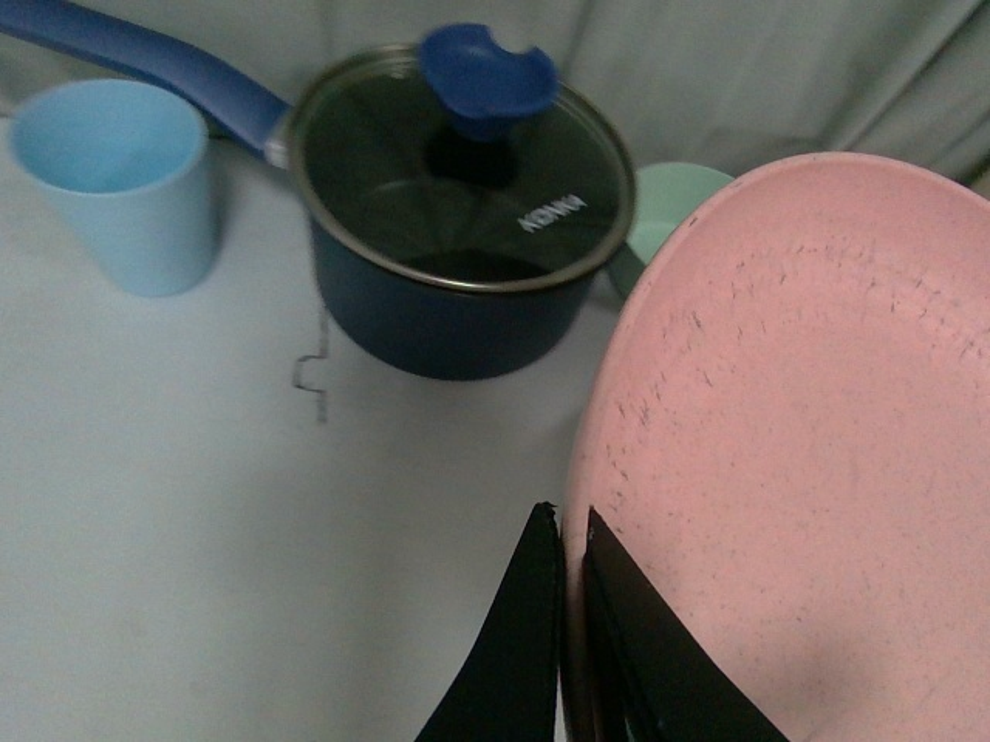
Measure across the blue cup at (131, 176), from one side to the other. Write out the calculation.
Real size ≈ 7.6 cm
Edges: (69, 226), (203, 121)
Apparent size = √((203 - 69)² + (226 - 121)²) = 170 px
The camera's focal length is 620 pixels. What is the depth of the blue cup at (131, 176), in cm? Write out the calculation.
Depth = focal length · real size / apparent size = 620 · 7.6 / 170 = 27.7 cm
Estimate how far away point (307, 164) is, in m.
0.276
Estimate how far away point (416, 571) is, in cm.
27.9
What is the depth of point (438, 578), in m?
0.279
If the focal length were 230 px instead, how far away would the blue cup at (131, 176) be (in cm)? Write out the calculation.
Depth = focal length · real size / apparent size = 230 · 7.6 / 170 = 10.3 cm
